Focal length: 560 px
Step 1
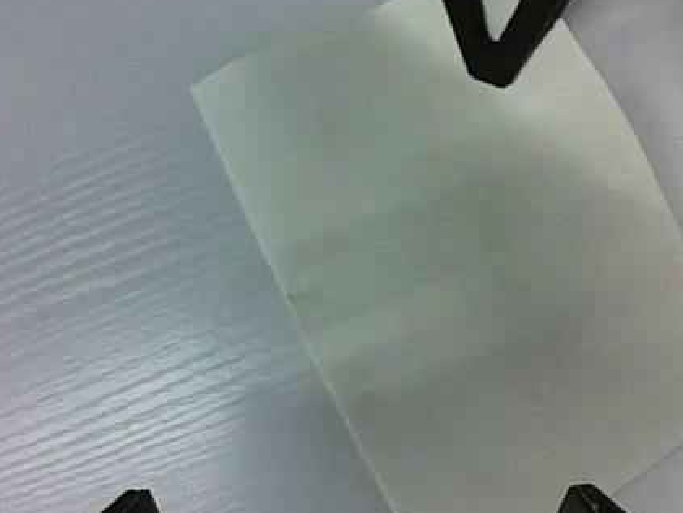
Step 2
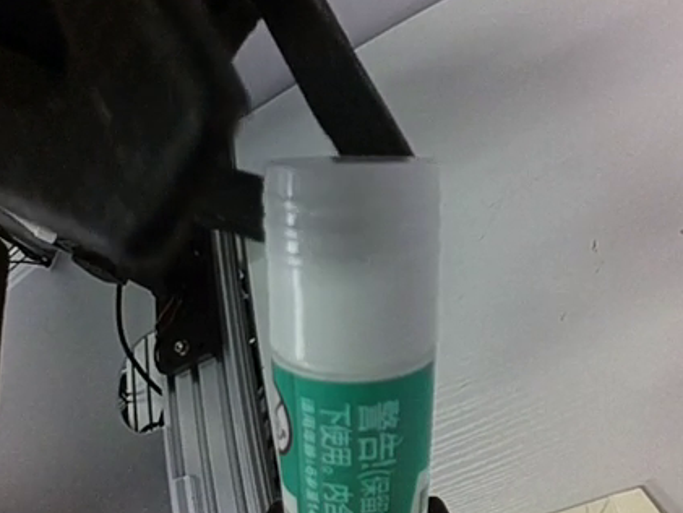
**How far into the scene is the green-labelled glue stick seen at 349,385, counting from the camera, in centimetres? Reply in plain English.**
Estimated at 5.6 cm.

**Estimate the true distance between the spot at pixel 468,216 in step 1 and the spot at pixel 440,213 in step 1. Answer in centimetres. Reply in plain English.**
Estimated: 0.9 cm.

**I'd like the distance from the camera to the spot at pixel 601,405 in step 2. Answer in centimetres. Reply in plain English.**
Looks like 30.4 cm.

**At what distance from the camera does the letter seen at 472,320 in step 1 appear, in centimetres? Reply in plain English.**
Roughly 17.4 cm.

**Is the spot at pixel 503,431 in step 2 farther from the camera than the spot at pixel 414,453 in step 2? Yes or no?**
yes

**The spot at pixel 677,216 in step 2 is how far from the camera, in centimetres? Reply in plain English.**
It's 32.3 cm away.

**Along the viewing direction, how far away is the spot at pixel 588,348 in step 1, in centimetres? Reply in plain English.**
It's roughly 17.4 cm from the lens.

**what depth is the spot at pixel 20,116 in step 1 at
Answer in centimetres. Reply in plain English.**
Maybe 17.5 cm.

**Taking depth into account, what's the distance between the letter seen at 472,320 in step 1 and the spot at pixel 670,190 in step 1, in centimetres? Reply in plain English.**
Around 9.2 cm, point to point.

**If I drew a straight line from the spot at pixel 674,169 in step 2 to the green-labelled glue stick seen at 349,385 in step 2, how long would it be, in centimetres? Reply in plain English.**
Roughly 36.7 cm in a straight line.

